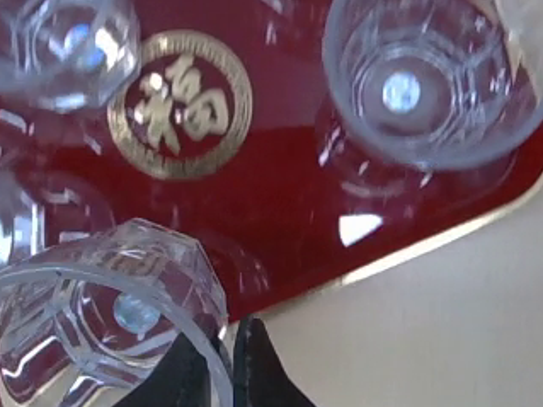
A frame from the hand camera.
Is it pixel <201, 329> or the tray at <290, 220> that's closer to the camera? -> pixel <201, 329>
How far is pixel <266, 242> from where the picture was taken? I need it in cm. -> 24.8cm
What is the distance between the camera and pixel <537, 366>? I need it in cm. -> 24.3cm
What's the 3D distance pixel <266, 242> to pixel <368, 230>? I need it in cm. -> 3.7cm
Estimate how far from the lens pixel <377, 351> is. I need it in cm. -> 24.6cm
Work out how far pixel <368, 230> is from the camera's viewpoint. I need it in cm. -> 24.6cm
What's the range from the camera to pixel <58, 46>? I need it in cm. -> 24.8cm
